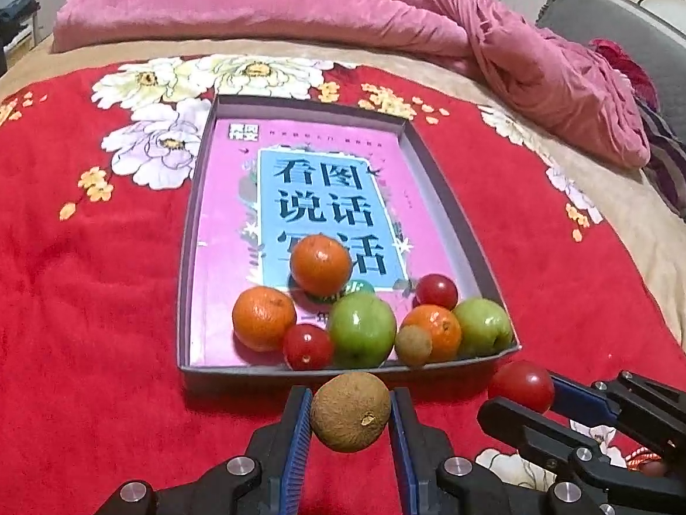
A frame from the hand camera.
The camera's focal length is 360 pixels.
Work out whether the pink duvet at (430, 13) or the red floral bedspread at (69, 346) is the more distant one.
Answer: pink duvet
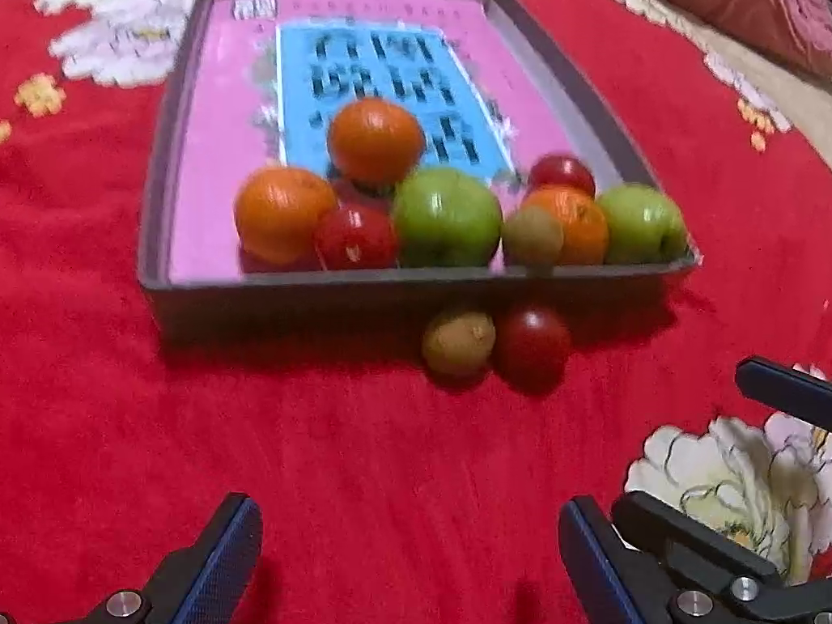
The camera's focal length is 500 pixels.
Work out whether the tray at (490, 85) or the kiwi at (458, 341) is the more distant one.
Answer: tray
